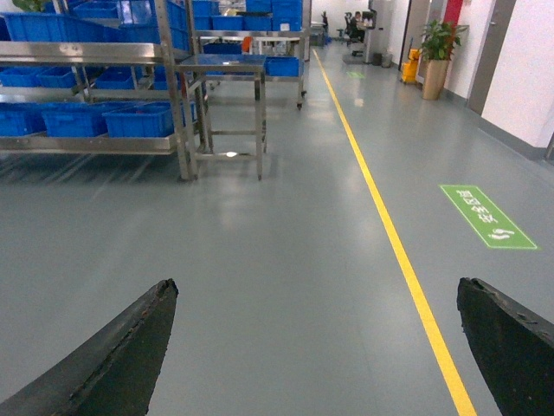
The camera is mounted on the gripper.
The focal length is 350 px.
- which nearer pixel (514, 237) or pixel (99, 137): pixel (514, 237)
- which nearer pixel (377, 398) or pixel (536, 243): pixel (377, 398)
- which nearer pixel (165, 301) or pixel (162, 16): pixel (165, 301)
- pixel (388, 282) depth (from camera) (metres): 1.59
